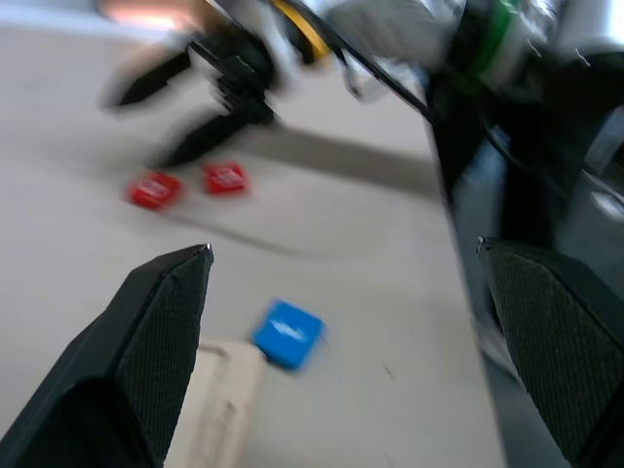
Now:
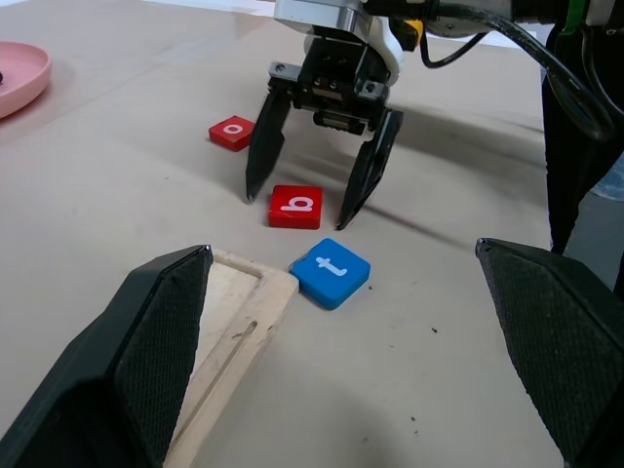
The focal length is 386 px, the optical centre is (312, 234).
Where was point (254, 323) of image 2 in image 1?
[229, 404]
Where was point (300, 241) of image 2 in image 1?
[248, 303]
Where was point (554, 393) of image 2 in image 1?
on the gripper
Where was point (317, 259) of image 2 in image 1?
[272, 324]
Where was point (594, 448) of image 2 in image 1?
on the gripper
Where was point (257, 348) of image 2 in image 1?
[239, 431]
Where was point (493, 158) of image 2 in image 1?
[399, 185]
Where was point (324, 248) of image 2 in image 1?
[275, 310]
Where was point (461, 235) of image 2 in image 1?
[389, 269]
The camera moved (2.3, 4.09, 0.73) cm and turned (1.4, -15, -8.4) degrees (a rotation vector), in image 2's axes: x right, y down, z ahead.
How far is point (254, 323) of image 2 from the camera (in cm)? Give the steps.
In image 1: (229, 404)
Lens distortion: small
With the camera's turn undone = (229, 404) rotated by (-1.4, 15, 8.4) degrees = (307, 404)
Parallax in y = 404 − 323 = 81 px
Pixels from centre = 404 − 234 = 170 px
Depth = (focal length × move down − pixels from centre × move ahead) ÷ parallax = (386 × 4.09 − 170 × 0.73) ÷ 81 = (1578.74 − 124.1) ÷ 81 = 1454.64 ÷ 81 = 18.0 cm
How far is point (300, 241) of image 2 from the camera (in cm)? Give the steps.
In image 1: (248, 303)
Lens distortion: small
With the camera's turn undone = (248, 303) rotated by (-1.4, 15, 8.4) degrees = (339, 309)
Parallax in y = 309 − 241 = 68 px
Pixels from centre = 309 − 234 = 75 px
Depth = (focal length × move down − pixels from centre × move ahead) ÷ parallax = (386 × 4.09 − 75 × 0.73) ÷ 68 = (1578.74 − 54.75) ÷ 68 = 1523.99 ÷ 68 = 22.4 cm
